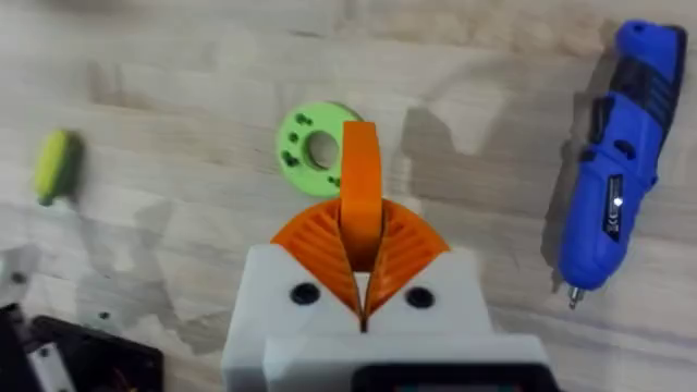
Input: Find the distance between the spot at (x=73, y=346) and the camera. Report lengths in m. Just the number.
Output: 0.494
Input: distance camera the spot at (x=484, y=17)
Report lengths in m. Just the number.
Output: 0.336
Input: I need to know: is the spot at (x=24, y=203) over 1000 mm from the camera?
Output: no
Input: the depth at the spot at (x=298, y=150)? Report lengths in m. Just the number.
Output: 0.378
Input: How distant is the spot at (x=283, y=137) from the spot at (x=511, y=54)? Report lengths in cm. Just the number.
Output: 21.5
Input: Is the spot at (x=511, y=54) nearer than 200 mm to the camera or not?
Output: no
